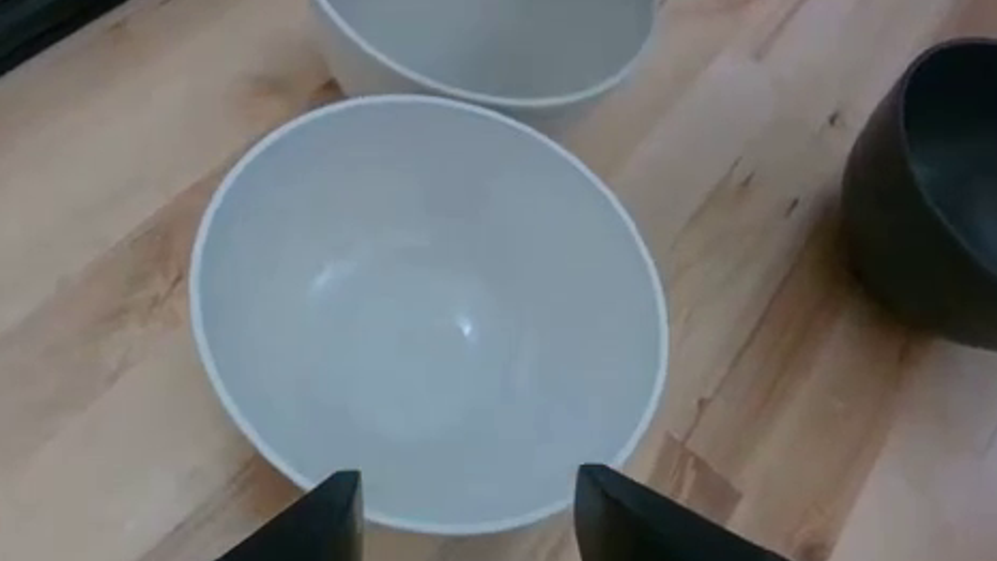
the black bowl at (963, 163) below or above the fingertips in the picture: above
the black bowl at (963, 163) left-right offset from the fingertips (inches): 11 right
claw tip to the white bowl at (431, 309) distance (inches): 7
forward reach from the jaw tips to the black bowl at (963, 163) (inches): 10
